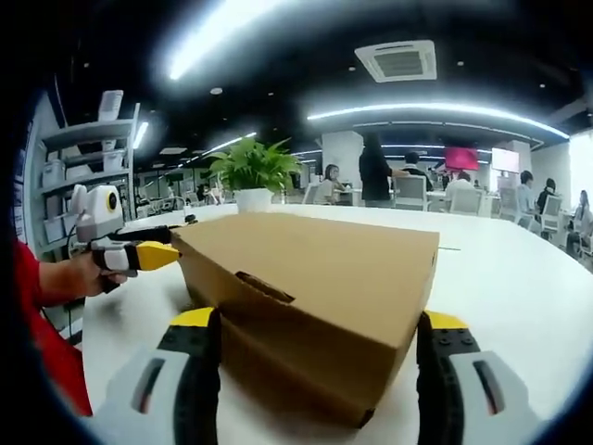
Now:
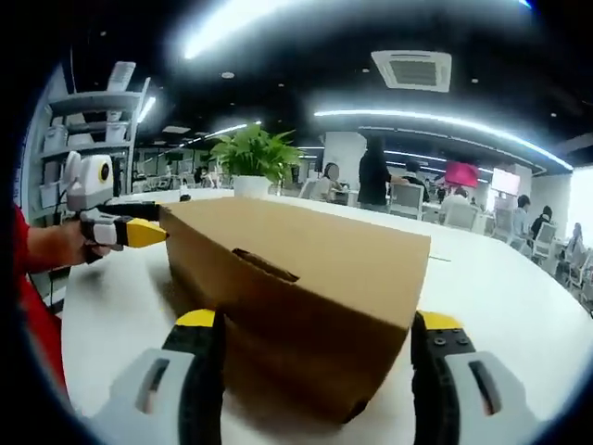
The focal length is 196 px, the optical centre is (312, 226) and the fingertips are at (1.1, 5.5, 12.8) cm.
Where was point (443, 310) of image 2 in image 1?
[448, 308]
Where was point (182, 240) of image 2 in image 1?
[193, 260]
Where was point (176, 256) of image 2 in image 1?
[190, 278]
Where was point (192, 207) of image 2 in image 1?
[198, 230]
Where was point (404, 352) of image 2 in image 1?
[410, 353]
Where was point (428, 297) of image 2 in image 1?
[437, 290]
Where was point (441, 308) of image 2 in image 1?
[447, 303]
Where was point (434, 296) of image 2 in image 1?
[443, 286]
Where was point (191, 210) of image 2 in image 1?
[197, 233]
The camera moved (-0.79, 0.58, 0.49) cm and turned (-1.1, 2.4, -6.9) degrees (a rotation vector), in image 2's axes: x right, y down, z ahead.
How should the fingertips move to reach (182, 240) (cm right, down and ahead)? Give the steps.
In image 1: (193, 260)
Lens distortion: too large to triangulate
Depth ≈ 14.0 cm
Right of the camera ≈ -11.1 cm
Down from the camera ≈ 1.2 cm
Offset = (right, down, depth) − fingertips = (-11.1, 1.2, 14.0) − (1.1, 5.5, 12.8) = (-12.2, -4.3, 1.2) cm
Between the fingers? no
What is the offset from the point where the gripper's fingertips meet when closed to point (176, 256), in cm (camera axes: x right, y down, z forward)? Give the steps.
In image 1: (190, 278)
Lens distortion: too large to triangulate
Depth ≈ 16.5 cm
Right of the camera ≈ -14.0 cm
Down from the camera ≈ 3.1 cm
Offset = (right, down, depth) − fingertips = (-14.0, 3.1, 16.5) − (1.1, 5.5, 12.8) = (-15.1, -2.4, 3.7) cm
Between the fingers? no
